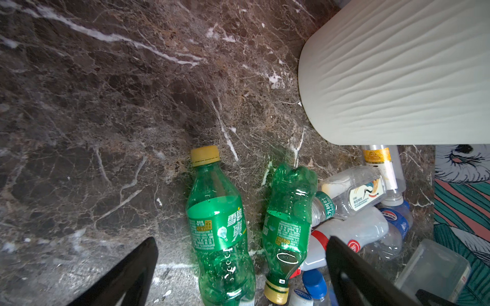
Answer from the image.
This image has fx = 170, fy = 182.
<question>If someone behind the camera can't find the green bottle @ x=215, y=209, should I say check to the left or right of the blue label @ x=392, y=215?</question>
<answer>left</answer>
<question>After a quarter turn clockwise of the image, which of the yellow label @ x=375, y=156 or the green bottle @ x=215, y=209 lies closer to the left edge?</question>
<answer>the green bottle</answer>
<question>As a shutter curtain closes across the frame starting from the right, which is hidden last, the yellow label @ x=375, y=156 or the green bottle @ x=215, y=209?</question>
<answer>the green bottle</answer>
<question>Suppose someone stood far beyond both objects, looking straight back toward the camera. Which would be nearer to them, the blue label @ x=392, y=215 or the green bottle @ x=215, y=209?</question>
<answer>the blue label</answer>
